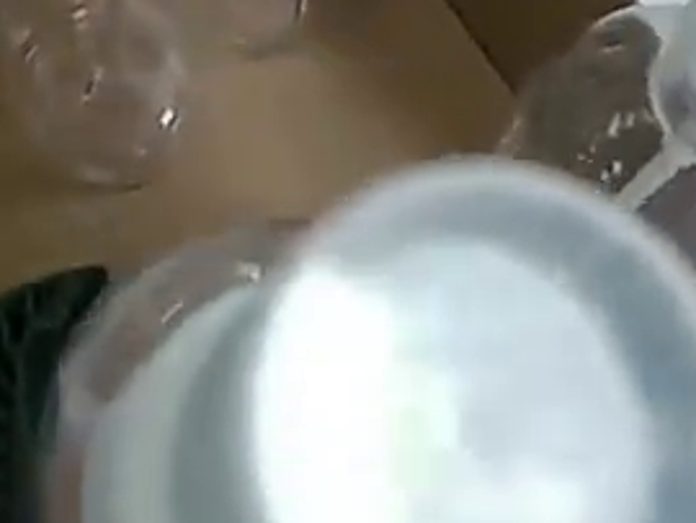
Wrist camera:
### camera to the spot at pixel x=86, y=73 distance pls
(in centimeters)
roughly 19.3 cm

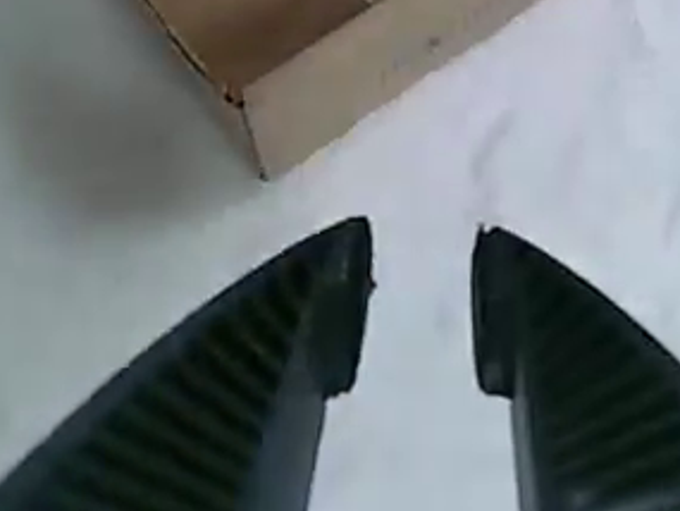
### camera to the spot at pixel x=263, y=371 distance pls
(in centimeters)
roughly 11.4 cm

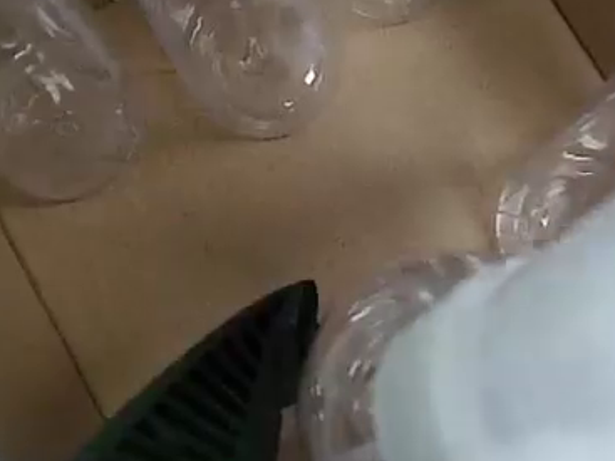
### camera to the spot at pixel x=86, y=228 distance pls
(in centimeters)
roughly 19.7 cm

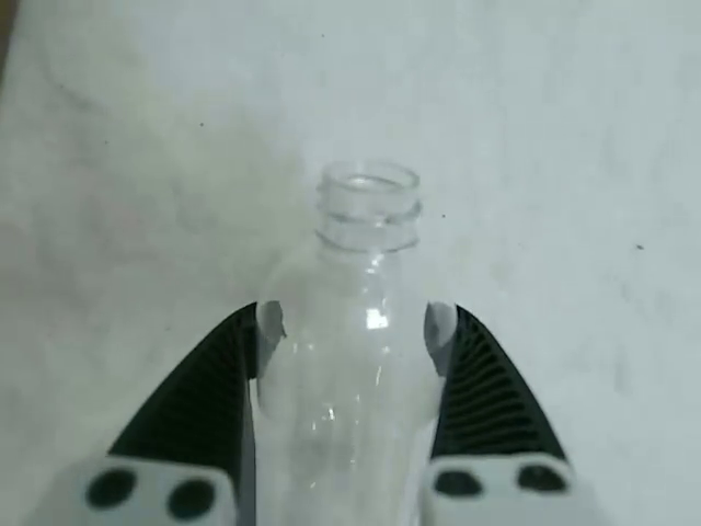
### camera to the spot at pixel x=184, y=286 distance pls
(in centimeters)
roughly 17.1 cm

